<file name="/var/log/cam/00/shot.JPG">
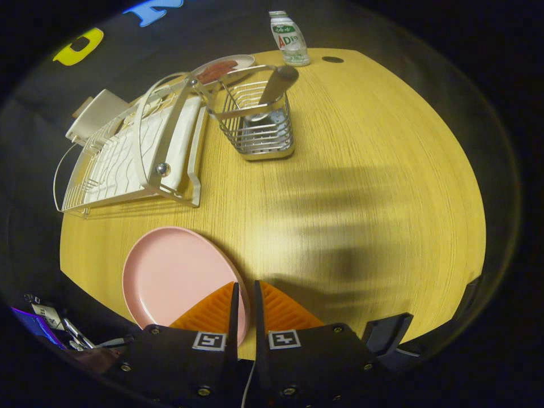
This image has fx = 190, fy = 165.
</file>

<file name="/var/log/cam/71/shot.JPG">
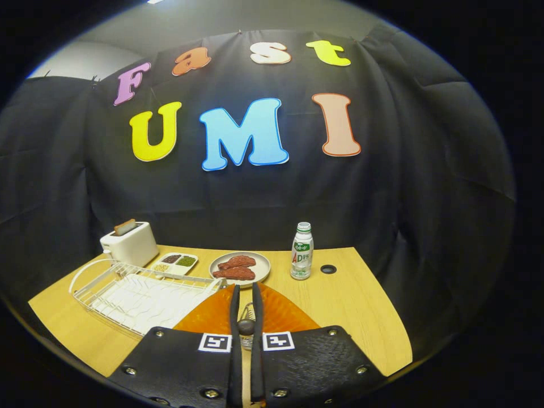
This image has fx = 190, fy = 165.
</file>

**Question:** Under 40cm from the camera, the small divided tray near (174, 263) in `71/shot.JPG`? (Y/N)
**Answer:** N

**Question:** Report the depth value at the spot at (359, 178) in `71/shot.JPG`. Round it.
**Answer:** ~66cm

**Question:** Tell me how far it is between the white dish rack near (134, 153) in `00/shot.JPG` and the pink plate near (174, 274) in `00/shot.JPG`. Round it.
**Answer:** ~17cm

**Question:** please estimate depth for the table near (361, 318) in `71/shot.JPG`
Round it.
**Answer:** ~32cm

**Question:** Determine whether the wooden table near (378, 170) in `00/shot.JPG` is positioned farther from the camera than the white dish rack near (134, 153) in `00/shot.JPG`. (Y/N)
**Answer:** Y

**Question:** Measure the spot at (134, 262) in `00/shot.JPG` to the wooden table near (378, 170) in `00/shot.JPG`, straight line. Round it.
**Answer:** ~35cm

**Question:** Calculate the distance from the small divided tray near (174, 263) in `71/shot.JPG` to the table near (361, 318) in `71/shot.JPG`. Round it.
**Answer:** ~63cm

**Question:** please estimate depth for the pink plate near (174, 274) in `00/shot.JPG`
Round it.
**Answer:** ~19cm

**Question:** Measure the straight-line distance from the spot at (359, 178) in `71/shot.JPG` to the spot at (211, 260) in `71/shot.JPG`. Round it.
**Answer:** ~67cm

